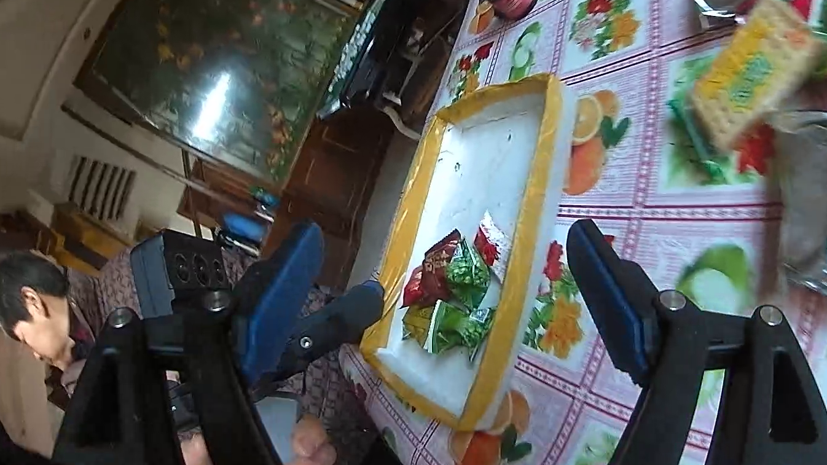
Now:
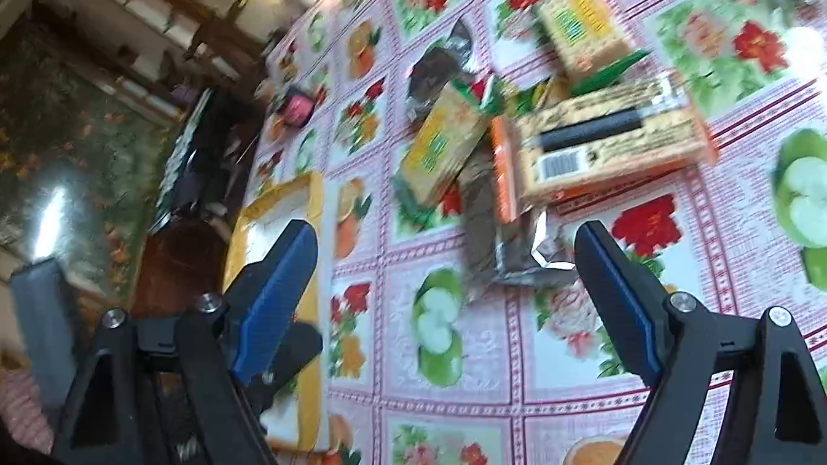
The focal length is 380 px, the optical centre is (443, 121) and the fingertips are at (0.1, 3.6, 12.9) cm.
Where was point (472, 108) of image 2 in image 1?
[809, 30]
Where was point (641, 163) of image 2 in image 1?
out of view
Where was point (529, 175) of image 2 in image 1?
out of view
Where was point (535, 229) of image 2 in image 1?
out of view
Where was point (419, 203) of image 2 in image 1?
[714, 146]
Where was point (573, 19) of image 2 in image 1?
out of view
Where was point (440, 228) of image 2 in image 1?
[733, 187]
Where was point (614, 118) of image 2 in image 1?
out of view
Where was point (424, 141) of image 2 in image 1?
[732, 63]
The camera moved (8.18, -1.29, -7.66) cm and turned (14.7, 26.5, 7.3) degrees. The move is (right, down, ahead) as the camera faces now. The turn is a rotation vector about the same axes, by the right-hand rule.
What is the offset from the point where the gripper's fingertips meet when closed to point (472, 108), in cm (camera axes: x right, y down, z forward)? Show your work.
In image 1: (809, 30)
Lens distortion: too large to triangulate
Depth: about 26.4 cm
Right of the camera = (x - centre x) * depth / focal length = (472 - 443) * 26.4 / 380 = 2.0 cm
Down from the camera = (y - centre y) * depth / focal length = (108 - 121) * 26.4 / 380 = -0.9 cm
Offset = (right, down, depth) - fingertips = (2.0, -0.9, 26.4) - (0.1, 3.6, 12.9) = (1.9, -4.5, 13.5) cm
If I closed now, would that point be between the fingertips? no
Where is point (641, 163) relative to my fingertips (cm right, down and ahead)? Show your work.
In image 1: out of view, so can't triangulate
Depth: about 17.4 cm
Right of the camera: about 10.0 cm
Down from the camera: about 2.2 cm
Offset = (right, down, depth) - fingertips = (10.0, 2.2, 17.4) - (0.1, 3.6, 12.9) = (9.9, -1.4, 4.5) cm
If I closed now, would that point be between the fingertips? no
